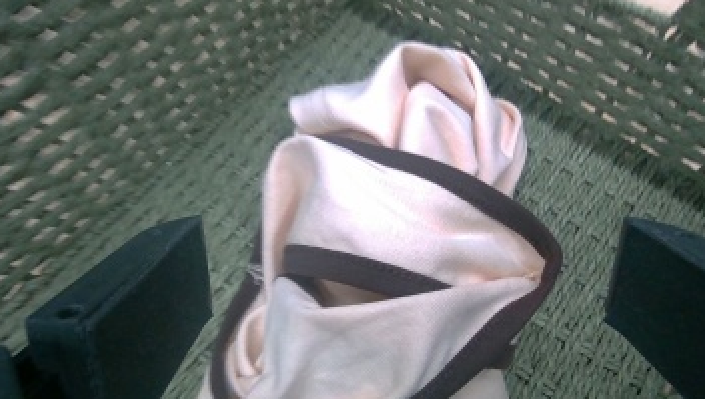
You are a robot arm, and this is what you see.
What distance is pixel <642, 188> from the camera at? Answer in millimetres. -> Around 213 millimetres.
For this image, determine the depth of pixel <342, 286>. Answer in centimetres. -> Roughly 13.6 centimetres.
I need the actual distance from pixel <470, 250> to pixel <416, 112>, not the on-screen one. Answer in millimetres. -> Somewhere around 56 millimetres.
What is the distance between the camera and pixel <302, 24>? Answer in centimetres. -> Looks like 25.5 centimetres.
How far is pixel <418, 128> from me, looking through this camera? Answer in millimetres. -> Maybe 158 millimetres.
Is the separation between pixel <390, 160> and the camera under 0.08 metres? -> No
